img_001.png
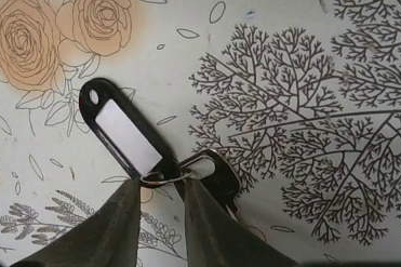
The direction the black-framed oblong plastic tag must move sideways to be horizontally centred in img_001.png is right.
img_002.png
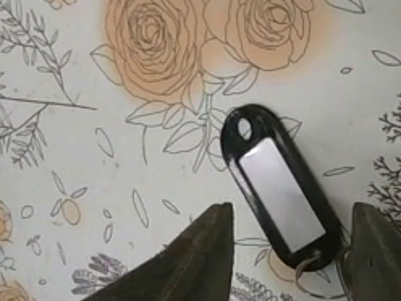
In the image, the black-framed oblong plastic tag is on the right.
